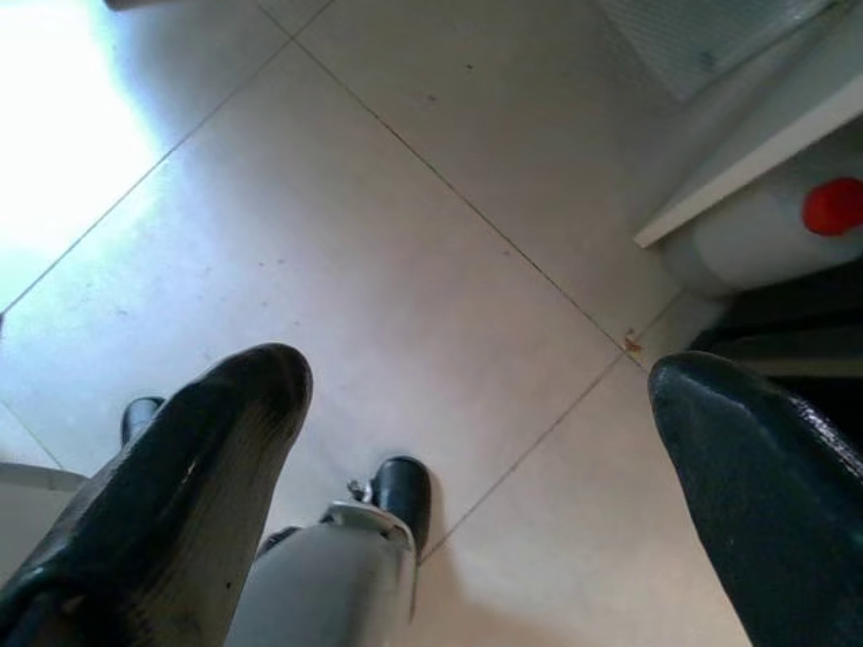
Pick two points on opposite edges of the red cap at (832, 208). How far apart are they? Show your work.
True size: about 4.4 cm
Edges: (832, 181), (832, 235)
Size in pixels = 235 - 181 = 54 px
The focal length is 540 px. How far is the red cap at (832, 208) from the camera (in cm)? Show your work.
Depth = focal length * true size / size in pixels = 540 * 4.4 / 54 = 44.0 cm
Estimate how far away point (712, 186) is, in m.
0.529
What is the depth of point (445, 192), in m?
0.673
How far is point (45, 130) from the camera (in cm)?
68.1
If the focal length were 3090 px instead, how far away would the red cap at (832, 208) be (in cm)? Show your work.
Depth = focal length * true size / size in pixels = 3090 * 4.4 / 54 = 251.8 cm
